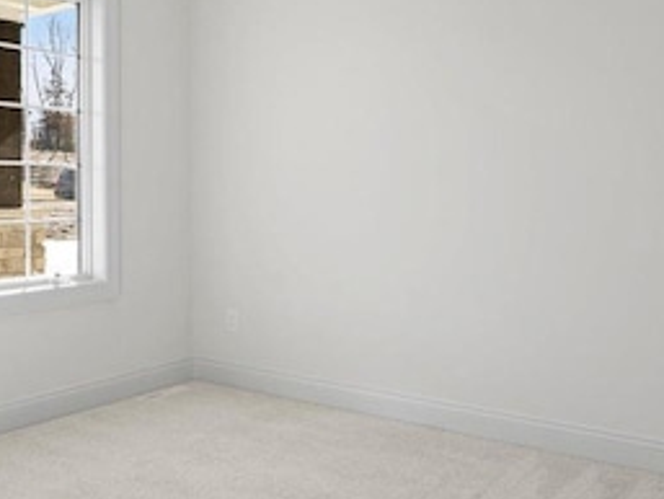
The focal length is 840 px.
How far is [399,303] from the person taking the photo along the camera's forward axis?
4061mm

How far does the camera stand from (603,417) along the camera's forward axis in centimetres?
355

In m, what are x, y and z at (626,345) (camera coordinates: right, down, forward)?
(1.17, 0.37, 3.48)

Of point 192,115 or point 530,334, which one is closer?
point 530,334

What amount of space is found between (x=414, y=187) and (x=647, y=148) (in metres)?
1.04

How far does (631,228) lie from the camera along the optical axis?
3426mm

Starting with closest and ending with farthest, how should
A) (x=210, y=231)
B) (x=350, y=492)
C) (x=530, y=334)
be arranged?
1. (x=350, y=492)
2. (x=530, y=334)
3. (x=210, y=231)

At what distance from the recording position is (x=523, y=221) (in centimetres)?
368

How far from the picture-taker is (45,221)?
13.3 ft

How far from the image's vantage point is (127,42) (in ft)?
14.1

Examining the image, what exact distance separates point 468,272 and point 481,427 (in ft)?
2.26

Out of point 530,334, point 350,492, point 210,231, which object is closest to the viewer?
point 350,492

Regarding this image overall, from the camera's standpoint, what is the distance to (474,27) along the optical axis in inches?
147

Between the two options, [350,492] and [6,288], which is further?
[6,288]

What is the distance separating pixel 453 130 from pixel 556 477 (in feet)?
5.00

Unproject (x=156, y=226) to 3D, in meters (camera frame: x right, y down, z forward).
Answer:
(-0.97, -0.13, 4.54)

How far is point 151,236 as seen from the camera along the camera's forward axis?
452 cm

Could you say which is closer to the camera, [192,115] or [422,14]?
[422,14]

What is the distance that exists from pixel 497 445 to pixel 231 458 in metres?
1.15

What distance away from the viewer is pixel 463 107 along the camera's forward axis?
3799 millimetres

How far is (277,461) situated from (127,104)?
6.64ft

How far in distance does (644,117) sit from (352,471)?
1.80 meters

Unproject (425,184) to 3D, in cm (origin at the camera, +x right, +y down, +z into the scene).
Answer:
(42, -31, 394)
